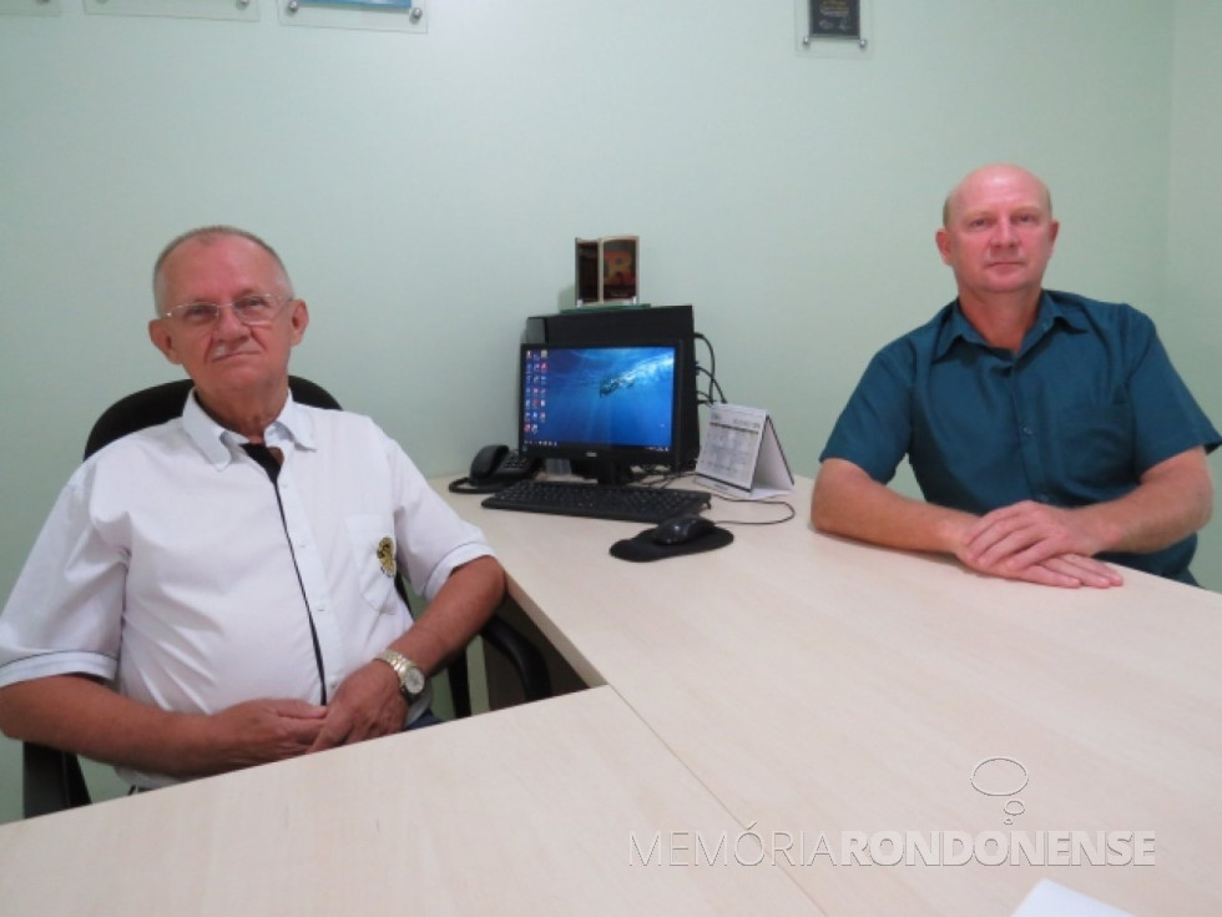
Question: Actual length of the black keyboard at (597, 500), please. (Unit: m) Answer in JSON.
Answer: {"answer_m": 0.36}

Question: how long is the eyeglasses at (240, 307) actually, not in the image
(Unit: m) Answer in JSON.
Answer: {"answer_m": 0.17}

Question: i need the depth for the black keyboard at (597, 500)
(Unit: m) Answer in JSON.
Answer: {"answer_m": 1.71}

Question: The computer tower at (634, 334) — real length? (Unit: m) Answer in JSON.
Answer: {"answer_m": 0.34}

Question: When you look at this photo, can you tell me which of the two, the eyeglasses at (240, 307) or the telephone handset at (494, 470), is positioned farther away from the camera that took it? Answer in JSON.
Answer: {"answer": "telephone handset"}

